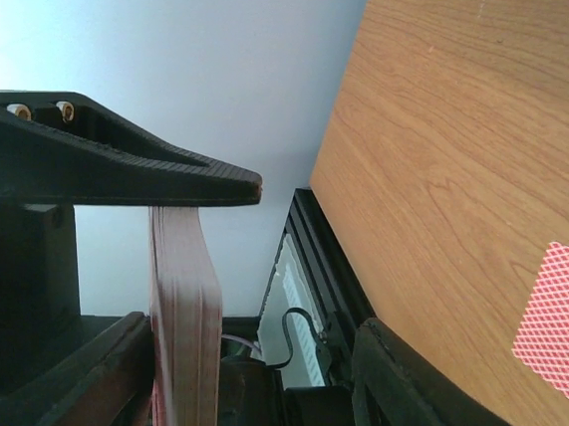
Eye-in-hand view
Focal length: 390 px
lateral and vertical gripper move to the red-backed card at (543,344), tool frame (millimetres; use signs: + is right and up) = (135, -70)
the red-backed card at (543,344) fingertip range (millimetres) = 166
